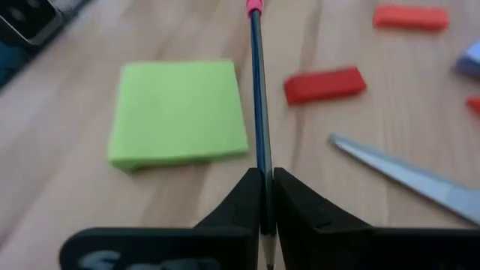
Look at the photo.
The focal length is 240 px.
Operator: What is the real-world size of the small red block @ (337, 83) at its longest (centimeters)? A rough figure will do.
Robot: about 5 centimeters
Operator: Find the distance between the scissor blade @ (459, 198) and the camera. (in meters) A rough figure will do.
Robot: about 0.11 meters
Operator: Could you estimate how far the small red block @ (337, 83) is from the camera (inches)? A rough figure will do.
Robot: about 6 inches
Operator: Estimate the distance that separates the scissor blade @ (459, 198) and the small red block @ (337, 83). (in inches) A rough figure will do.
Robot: about 3 inches
